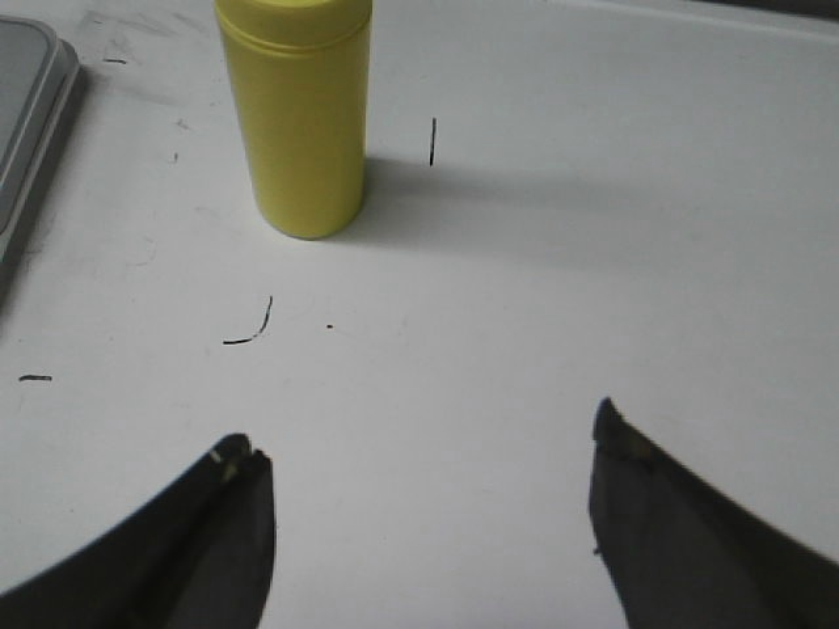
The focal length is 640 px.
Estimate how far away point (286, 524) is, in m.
0.310
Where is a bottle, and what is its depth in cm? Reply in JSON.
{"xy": [298, 53], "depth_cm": 25.3}
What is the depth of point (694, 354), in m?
0.372
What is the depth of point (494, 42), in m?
0.463
